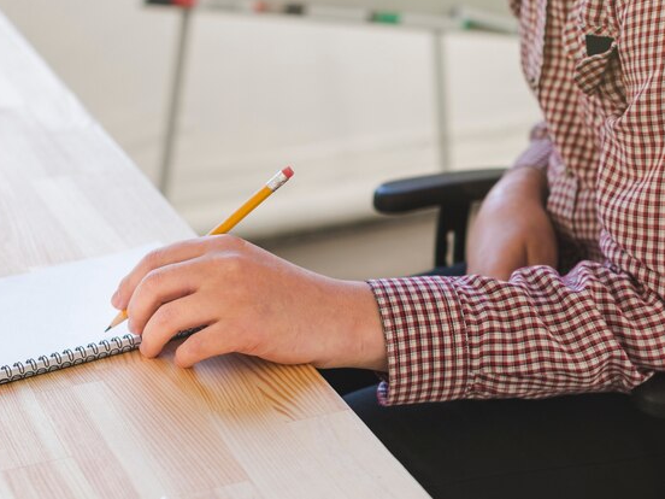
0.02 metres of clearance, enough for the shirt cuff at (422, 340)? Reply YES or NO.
NO

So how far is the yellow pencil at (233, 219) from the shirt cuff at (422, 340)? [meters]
0.16

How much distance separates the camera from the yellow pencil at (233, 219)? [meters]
1.24

